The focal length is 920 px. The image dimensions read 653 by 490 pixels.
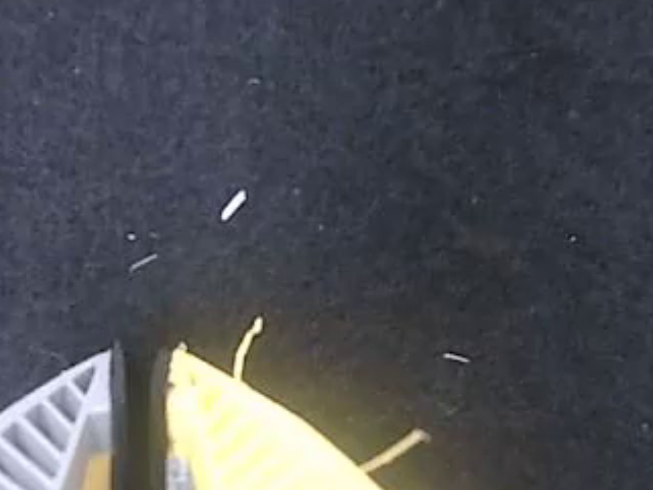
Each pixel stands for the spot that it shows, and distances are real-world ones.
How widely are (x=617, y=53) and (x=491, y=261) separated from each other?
0.038m

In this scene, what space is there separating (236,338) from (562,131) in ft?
0.197

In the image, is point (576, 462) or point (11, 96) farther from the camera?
point (576, 462)

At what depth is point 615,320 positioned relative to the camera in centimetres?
15.4

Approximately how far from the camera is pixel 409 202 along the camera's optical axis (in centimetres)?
14.5

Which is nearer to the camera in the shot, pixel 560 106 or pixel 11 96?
pixel 11 96

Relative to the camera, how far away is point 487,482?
15.1 centimetres

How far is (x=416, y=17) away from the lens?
0.143 metres

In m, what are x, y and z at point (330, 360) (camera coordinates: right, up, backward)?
(0.001, -0.018, -0.143)

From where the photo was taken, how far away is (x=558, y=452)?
15.4cm

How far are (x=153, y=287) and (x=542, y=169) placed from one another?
0.207ft

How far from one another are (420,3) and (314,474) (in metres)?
0.076

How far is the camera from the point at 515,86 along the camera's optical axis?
5.81 inches

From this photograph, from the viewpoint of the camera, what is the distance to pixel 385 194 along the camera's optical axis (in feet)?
0.471

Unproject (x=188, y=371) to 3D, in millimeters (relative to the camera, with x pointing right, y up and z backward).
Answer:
(-18, -17, -120)

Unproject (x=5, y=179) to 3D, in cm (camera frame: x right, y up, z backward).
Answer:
(-4.6, 0.9, -12.9)

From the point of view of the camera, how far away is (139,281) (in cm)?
13.5

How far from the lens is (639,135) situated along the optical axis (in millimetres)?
153

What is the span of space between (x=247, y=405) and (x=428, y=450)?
1.75 inches
